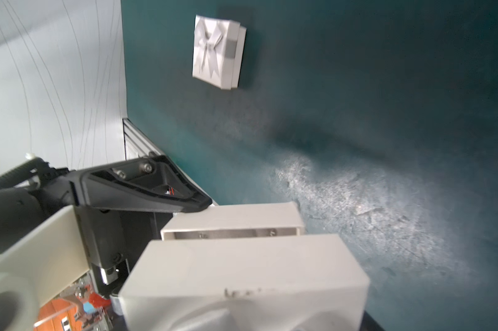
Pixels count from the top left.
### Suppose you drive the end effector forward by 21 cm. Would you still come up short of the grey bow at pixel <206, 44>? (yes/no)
yes

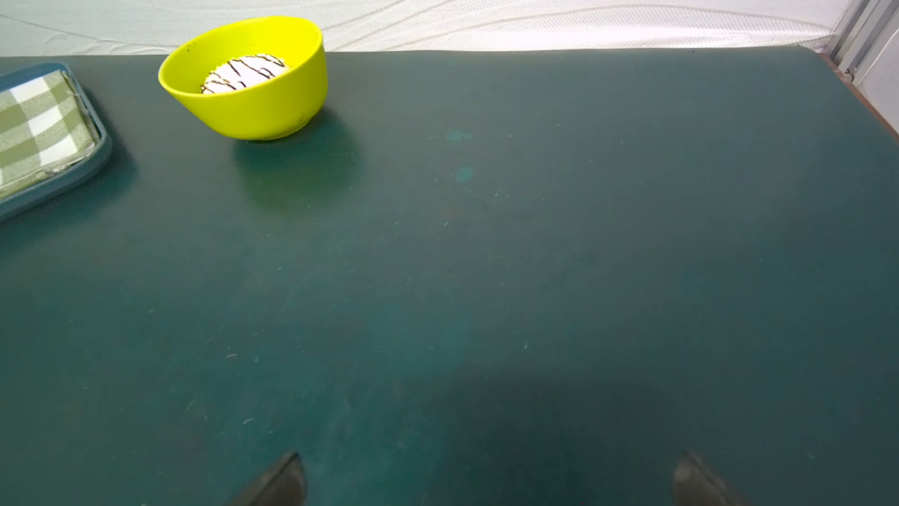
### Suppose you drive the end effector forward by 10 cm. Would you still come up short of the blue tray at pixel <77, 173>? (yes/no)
yes

